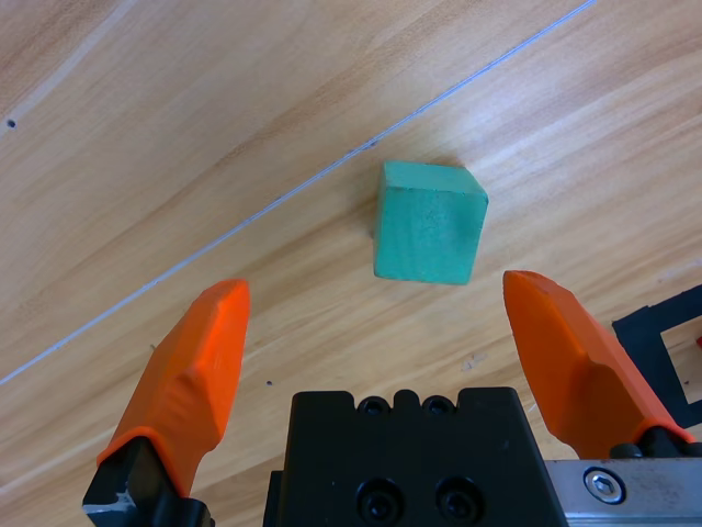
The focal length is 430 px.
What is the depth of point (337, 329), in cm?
24.4
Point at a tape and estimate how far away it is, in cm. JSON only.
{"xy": [658, 329], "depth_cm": 23.7}
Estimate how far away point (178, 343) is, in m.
0.103
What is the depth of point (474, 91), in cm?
18.5
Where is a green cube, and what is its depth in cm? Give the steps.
Position in the image: (428, 221)
Edge pixels: (377, 218), (482, 228)
Size in pixels = √((482 - 377)² + (228 - 218)²) = 105 px
Real size ≈ 4.2 cm
Distance from the camera = focal length · real size / size in pixels = 430 · 4.2 / 105 = 17.2 cm
